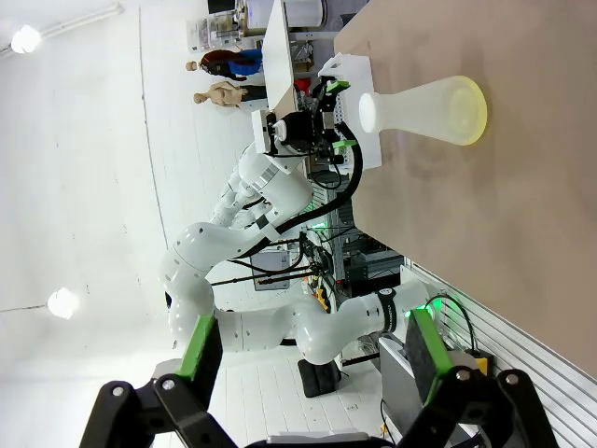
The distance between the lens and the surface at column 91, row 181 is 154 inches.
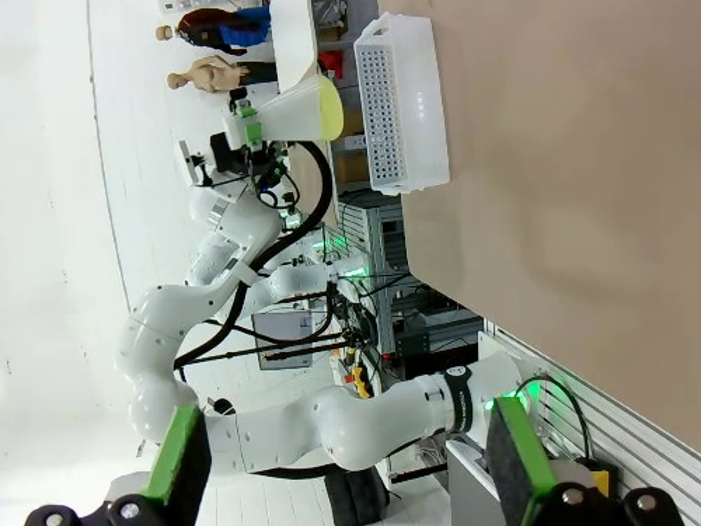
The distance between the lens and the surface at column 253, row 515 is 105 inches.
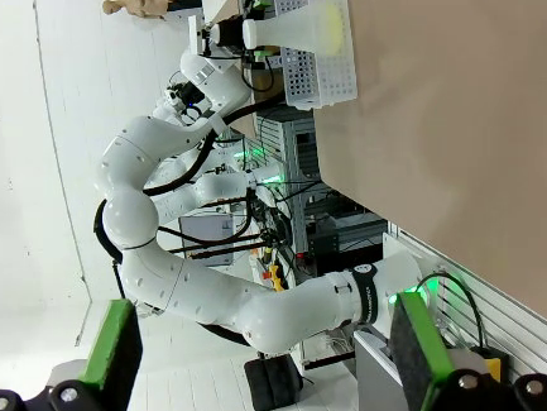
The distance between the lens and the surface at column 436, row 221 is 24 inches.
